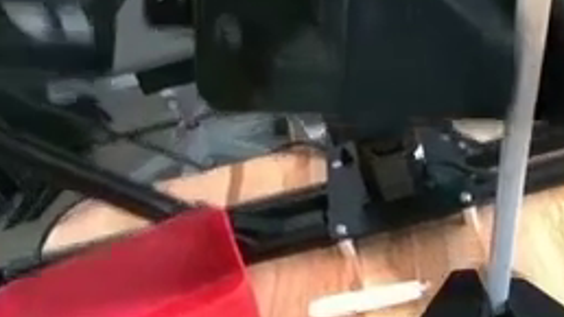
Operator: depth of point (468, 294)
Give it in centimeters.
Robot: I'd say 9.0 centimeters.
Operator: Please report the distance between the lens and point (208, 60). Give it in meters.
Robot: Its depth is about 0.133 meters.
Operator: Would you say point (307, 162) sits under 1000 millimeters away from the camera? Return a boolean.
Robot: True
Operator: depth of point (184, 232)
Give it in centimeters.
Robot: Roughly 59.7 centimeters from the viewpoint.
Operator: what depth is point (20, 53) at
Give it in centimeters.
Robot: Its depth is about 15.9 centimeters.
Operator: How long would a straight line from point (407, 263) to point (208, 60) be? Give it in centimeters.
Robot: I'd say 44.8 centimeters.
